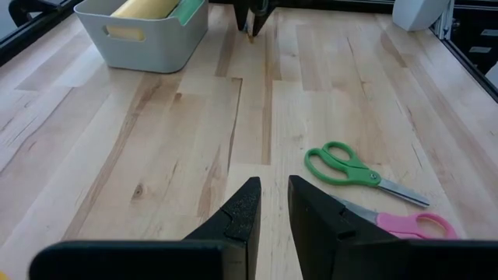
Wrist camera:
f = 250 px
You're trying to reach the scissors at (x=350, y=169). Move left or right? right
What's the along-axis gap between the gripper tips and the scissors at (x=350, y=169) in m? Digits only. 0.140
